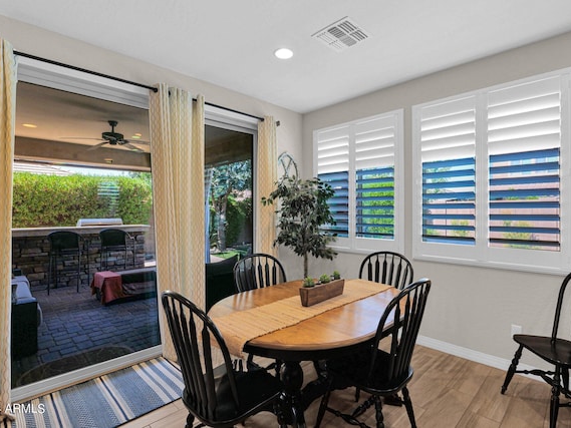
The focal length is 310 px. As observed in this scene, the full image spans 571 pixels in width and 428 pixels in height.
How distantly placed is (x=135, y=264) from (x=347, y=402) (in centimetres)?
216

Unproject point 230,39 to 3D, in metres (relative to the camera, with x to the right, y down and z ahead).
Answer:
(-0.43, -1.36, 2.47)

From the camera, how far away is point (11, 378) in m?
2.33

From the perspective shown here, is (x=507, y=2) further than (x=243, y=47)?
No

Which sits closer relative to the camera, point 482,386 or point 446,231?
point 482,386

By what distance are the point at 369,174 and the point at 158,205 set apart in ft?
7.41

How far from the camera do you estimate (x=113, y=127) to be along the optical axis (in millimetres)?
2813

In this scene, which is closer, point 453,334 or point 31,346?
point 31,346

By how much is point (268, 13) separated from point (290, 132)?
206cm

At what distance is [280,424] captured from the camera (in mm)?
1566

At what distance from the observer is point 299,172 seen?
4301mm

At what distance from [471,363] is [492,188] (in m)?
1.55

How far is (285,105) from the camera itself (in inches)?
157

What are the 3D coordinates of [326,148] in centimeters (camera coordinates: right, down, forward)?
(53, -84, 403)

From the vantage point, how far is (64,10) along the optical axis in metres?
2.14

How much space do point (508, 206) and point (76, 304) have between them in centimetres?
368

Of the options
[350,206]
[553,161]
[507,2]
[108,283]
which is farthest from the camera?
[350,206]

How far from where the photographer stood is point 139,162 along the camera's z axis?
9.58 feet

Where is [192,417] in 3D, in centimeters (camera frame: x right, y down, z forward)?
(-47, 103, 161)

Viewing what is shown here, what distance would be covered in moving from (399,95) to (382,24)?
1179mm

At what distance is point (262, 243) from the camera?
373 centimetres

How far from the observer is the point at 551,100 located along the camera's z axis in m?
2.39

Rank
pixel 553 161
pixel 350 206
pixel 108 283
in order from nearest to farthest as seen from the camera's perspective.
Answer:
1. pixel 553 161
2. pixel 108 283
3. pixel 350 206
